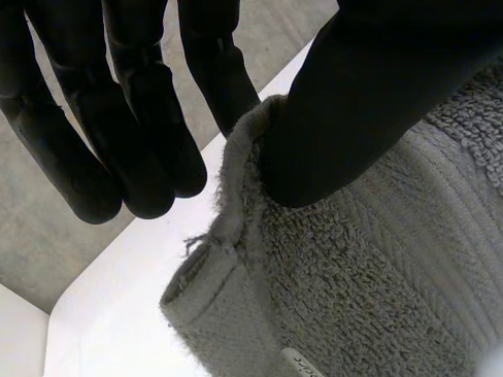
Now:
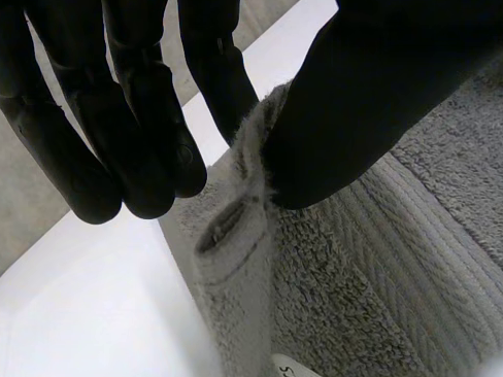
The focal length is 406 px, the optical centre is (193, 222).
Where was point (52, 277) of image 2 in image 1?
[115, 296]
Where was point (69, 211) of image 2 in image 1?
[124, 230]
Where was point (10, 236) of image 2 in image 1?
[70, 255]
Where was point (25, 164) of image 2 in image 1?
hidden
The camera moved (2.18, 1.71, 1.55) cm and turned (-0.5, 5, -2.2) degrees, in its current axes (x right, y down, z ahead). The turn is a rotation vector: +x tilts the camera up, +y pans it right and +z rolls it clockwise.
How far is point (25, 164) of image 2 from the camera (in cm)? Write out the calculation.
Same point in image 1: hidden, so can't triangulate
Depth ≈ 55.7 cm
